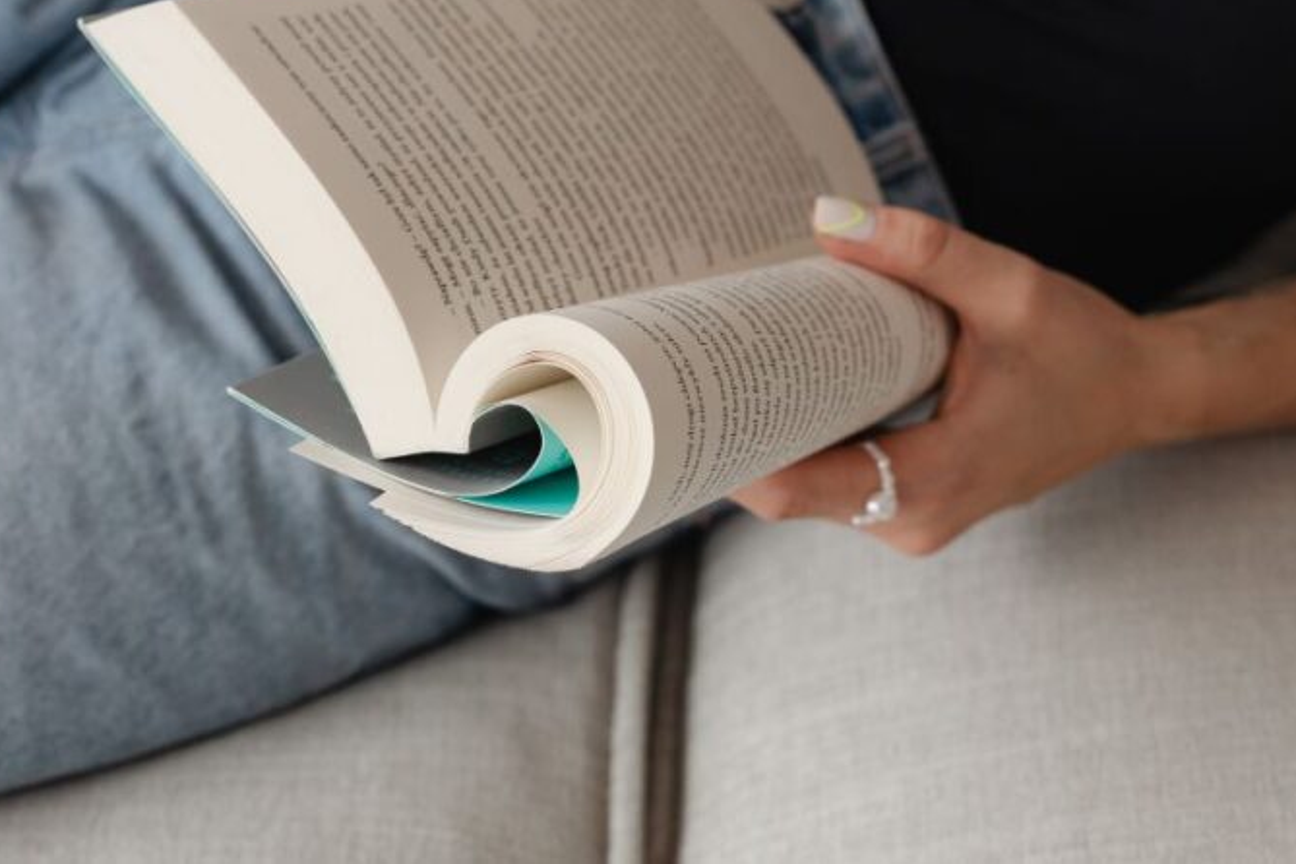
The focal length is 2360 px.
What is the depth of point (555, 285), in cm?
69.2
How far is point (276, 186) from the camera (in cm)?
66.4
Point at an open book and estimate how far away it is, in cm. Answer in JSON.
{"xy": [541, 227], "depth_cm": 70.2}
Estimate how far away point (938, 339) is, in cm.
75.2
